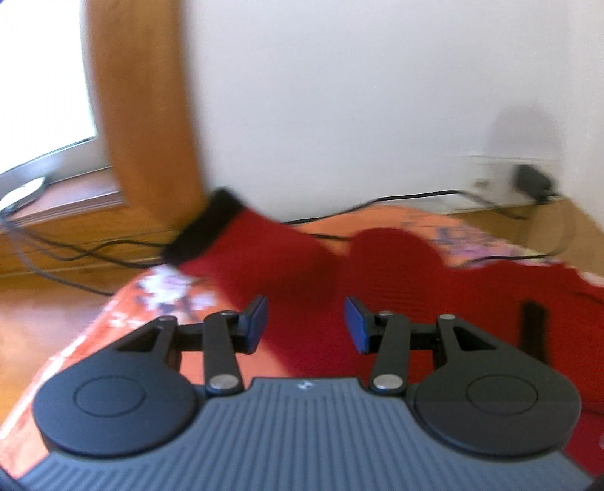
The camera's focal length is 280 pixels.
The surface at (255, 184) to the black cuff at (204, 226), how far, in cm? ~7.3 centimetres
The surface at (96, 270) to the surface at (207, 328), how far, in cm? ~30.4 centimetres
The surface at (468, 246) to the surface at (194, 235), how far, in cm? ~32.1 centimetres
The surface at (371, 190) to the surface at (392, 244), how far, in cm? ~15.4 centimetres
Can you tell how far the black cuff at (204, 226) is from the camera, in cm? ~29.0 centimetres
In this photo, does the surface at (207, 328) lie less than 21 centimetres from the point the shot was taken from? Yes
